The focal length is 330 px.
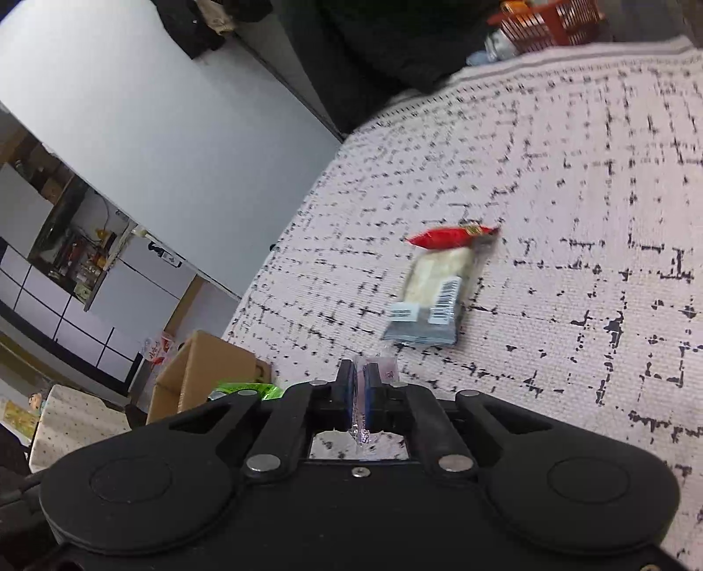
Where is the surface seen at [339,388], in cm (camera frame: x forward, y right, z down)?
(10.5, -0.7, 3.2)

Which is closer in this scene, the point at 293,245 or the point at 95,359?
the point at 293,245

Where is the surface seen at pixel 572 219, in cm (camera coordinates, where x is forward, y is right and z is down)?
(18.8, 14.5, -4.9)

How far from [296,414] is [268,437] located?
12 millimetres

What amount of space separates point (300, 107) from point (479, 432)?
162.6 centimetres

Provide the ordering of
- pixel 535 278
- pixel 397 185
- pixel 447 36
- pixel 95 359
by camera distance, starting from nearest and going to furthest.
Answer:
pixel 535 278 → pixel 397 185 → pixel 447 36 → pixel 95 359

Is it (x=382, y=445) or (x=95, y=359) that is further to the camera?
(x=95, y=359)

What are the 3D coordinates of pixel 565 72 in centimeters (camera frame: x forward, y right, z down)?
(25.7, 23.3, -24.9)

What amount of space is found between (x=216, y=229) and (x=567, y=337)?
4.492 ft

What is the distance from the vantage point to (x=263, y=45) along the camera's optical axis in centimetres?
109.4

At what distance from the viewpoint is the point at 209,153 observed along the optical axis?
118.8 cm

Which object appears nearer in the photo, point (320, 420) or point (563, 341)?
point (320, 420)

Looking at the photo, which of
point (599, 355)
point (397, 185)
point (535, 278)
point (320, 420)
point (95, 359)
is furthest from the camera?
point (95, 359)

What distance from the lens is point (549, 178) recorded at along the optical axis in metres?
0.220

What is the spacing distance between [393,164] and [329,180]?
0.467 feet

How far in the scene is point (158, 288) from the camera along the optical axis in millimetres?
2161

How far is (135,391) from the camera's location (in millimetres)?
2312

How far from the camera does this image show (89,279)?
198.6 cm

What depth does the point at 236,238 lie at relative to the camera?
4.403 feet

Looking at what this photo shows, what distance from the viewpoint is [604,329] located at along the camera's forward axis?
0.456 ft

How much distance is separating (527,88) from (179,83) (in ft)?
4.470

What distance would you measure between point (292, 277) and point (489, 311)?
28.6cm

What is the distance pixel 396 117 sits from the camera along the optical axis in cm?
46.6
